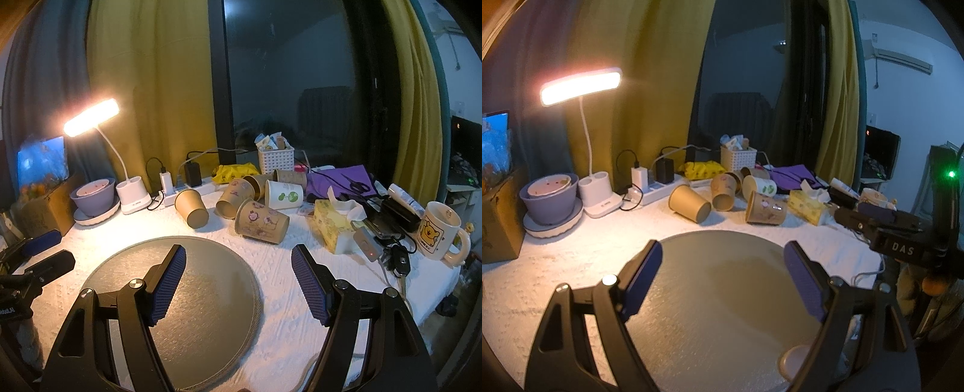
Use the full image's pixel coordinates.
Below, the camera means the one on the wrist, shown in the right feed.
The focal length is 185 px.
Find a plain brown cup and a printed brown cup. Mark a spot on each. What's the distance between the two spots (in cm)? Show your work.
Plain brown cup: at (690, 202), depth ≈ 38.4 cm
Printed brown cup: at (766, 208), depth ≈ 38.3 cm
Gap in the image plane ≈ 16.0 cm
Depth gap = 38.4 - 38.3 = 0.1 cm
Distance = √(gap in the image plane² + depth gap²) = √(16.0² + 0.1²) = 16.0 cm
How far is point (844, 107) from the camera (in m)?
0.873
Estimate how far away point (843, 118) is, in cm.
89.9
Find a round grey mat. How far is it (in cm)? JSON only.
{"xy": [717, 301], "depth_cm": 22.0}
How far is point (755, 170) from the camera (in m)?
0.570
